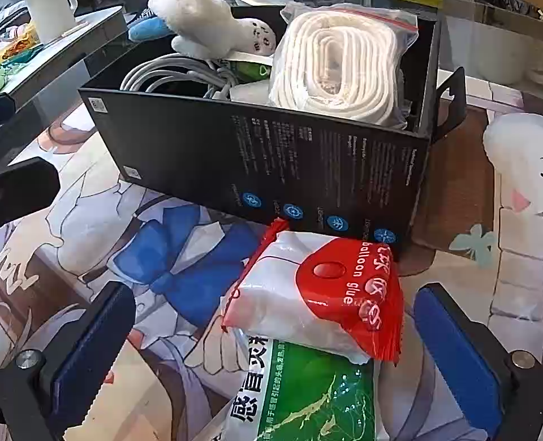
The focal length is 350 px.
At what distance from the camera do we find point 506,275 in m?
0.141

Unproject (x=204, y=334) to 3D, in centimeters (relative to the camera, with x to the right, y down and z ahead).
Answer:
(-3.0, 5.2, 14.8)

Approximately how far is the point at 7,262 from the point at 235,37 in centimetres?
21.0

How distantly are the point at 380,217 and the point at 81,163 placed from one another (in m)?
0.223

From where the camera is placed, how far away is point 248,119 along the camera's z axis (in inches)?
5.04

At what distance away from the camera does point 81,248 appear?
188 millimetres

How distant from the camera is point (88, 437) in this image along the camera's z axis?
4.67 inches

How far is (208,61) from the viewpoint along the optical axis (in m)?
0.191

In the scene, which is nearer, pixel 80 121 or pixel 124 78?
pixel 124 78

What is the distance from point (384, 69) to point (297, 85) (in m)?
0.041

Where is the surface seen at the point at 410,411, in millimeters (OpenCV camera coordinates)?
(54, 76, 114)

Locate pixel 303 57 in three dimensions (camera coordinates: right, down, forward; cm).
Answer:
(1.4, -7.1, 14.0)

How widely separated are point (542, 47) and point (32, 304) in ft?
1.847

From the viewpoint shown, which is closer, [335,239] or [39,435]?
[39,435]

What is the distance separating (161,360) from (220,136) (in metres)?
0.103

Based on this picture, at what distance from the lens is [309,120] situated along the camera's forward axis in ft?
0.381

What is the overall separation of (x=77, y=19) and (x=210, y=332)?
1325 mm

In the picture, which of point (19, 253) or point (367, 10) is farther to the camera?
point (19, 253)

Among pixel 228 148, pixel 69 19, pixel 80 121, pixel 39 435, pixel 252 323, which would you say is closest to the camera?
pixel 39 435

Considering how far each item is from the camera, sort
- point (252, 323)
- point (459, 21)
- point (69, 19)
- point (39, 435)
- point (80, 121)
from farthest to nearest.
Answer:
point (69, 19)
point (459, 21)
point (80, 121)
point (252, 323)
point (39, 435)

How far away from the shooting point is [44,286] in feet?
0.568

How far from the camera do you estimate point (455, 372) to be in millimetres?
79

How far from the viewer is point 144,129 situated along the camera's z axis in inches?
6.37
